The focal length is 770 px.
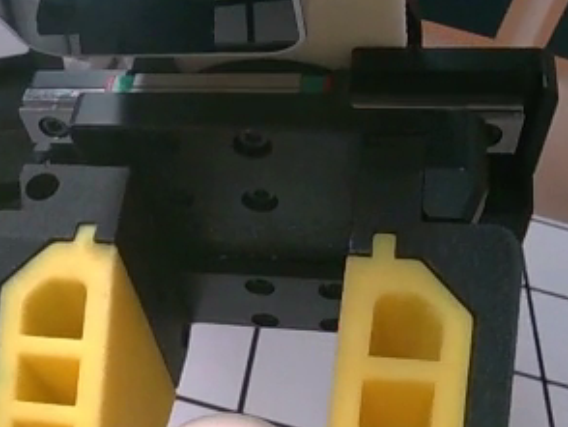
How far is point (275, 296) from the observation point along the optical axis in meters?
0.165

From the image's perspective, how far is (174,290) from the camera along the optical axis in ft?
0.529

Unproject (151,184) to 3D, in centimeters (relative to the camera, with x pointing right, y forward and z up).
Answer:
(-2.5, 14.5, 0.5)

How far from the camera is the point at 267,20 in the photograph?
0.325ft

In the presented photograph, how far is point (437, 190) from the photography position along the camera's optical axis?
0.128m

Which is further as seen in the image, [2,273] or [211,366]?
[211,366]

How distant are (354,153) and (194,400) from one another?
1.105ft

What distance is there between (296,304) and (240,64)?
5.3 centimetres

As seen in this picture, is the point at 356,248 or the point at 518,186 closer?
the point at 356,248

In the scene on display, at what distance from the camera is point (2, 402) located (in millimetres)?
117

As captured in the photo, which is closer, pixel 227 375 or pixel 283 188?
pixel 283 188

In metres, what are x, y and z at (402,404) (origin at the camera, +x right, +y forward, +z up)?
(0.018, 0.117, -0.029)

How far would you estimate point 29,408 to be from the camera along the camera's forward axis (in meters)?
0.117

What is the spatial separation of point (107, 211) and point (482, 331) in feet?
0.208

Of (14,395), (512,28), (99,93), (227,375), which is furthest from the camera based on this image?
(512,28)

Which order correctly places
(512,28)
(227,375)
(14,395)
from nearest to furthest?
1. (14,395)
2. (227,375)
3. (512,28)

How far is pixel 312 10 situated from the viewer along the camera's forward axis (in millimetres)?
132

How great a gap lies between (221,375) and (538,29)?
428 millimetres

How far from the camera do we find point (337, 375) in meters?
0.115

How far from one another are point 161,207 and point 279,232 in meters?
0.024

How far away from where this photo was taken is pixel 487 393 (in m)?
0.112

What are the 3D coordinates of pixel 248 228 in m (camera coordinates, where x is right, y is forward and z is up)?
(-0.007, 0.153, -0.003)

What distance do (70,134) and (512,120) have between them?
0.256 feet
